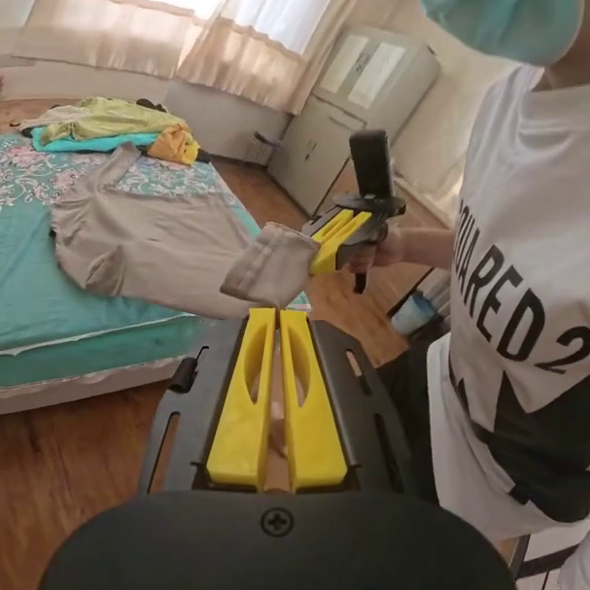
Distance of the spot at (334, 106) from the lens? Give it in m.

2.106 meters

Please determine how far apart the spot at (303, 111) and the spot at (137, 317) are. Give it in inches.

102.5 inches

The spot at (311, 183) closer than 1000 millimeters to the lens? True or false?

false

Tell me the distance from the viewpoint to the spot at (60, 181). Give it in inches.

27.8 inches

